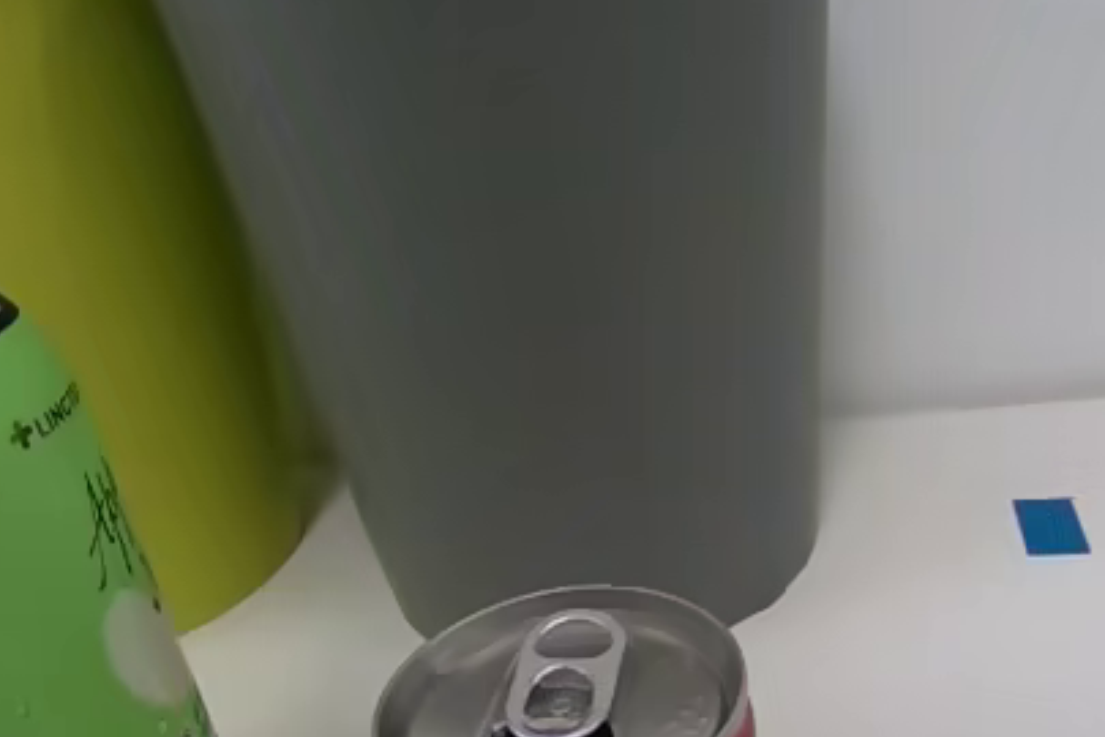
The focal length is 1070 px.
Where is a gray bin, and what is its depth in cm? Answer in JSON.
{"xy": [533, 167], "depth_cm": 25.4}
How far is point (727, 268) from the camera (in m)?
0.283
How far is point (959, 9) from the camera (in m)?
0.383
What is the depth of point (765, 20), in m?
0.259
